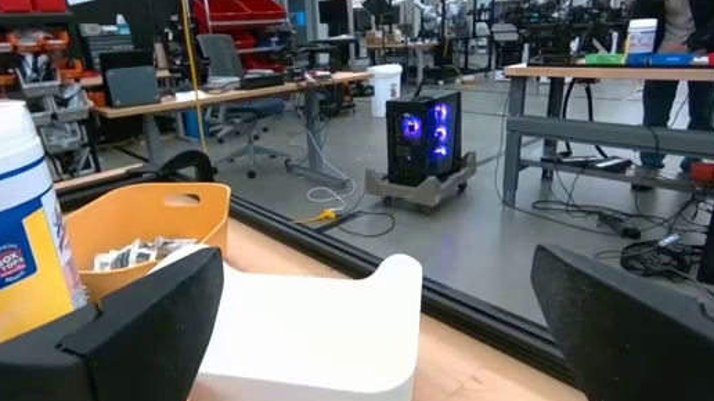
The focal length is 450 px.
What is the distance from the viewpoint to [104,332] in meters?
0.06

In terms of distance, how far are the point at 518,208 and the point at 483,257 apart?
0.68 meters

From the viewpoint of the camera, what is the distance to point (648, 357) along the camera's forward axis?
0.248 ft

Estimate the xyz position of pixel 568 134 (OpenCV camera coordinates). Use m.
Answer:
(0.932, -0.292, 2.022)

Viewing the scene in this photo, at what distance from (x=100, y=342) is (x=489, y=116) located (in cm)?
465.9

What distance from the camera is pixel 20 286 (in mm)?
198

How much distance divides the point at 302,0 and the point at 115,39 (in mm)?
2192

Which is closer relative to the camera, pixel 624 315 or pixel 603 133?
pixel 624 315

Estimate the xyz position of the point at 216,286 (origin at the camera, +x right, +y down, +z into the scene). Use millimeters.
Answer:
(-32, 20, 102)

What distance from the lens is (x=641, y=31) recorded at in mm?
1673

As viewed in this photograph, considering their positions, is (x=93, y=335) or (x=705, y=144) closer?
(x=93, y=335)

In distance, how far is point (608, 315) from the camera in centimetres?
8.4

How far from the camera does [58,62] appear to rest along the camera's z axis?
252.0cm

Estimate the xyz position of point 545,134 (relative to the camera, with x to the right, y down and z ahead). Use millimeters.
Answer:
(864, -303, 2093)

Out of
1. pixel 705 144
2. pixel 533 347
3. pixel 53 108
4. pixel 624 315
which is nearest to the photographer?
pixel 624 315

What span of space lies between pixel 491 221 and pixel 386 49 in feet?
9.91

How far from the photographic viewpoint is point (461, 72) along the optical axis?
5.03m

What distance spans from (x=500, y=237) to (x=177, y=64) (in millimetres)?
2655

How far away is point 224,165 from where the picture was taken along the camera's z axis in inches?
152.45

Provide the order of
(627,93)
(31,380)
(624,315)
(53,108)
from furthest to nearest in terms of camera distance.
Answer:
1. (627,93)
2. (53,108)
3. (624,315)
4. (31,380)

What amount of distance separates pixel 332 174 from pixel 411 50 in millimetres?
2440

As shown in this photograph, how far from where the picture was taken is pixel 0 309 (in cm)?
19.3

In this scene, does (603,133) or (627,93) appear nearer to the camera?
(603,133)
